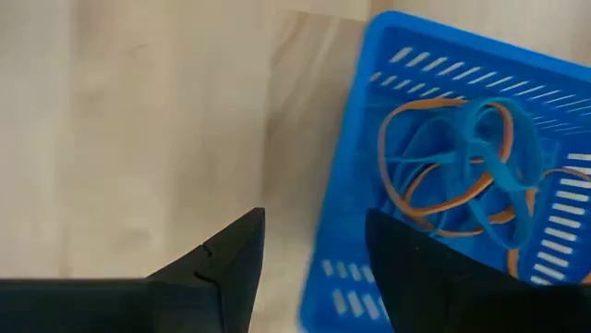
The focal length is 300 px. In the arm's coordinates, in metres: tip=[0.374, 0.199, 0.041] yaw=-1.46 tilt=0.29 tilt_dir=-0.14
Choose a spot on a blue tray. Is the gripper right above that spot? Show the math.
Blue tray: at (426, 60)
Where the gripper would land: (306, 194)
Gap right in the image ~ 0.043 m
Gap up in the image ~ 0.061 m
Image right, in the arm's axes = (cos(yaw), sin(yaw)) = (cos(-1.46), sin(-1.46)) = (0.111, -0.994)
Image up, in the arm's axes = (-sin(yaw), cos(yaw)) = (0.994, 0.111)
Move = gap right * image right + gap up * image up = 0.043 * (0.111, -0.994) + 0.061 * (0.994, 0.111) = (0.065, -0.036) m
Goal = tip + move = (0.374, 0.199) + (0.065, -0.036) = (0.439, 0.163) m
Length of the move = sqrt(0.065**2 + (-0.036)**2) = 0.074 m
Lined up (within 0.02 m)? 0.074 >= 0.02, so no
